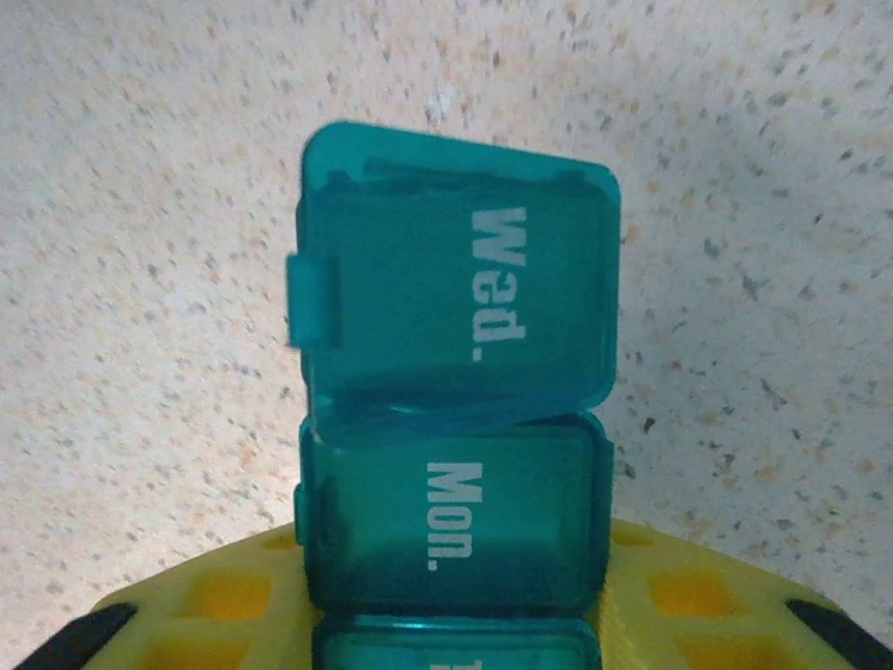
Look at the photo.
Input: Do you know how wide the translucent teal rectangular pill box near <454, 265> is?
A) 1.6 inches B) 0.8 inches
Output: A) 1.6 inches
